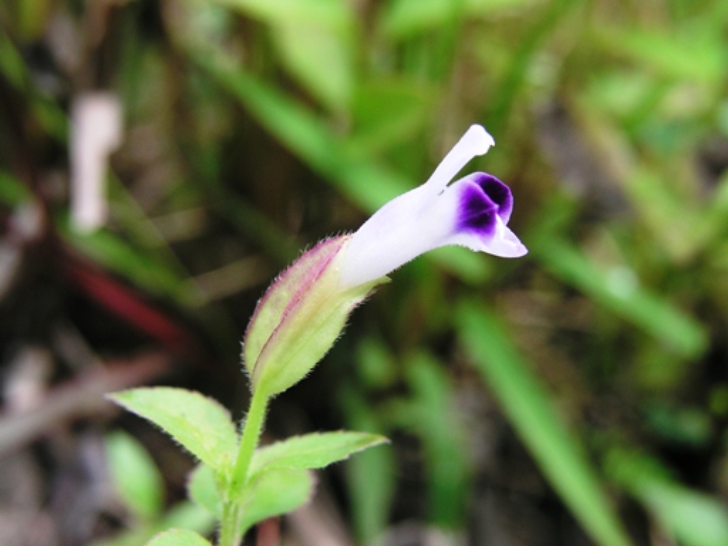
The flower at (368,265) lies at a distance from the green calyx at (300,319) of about 0.2 inches.
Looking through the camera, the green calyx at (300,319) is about 3.1 inches away.
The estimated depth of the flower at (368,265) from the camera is 3.0 inches.
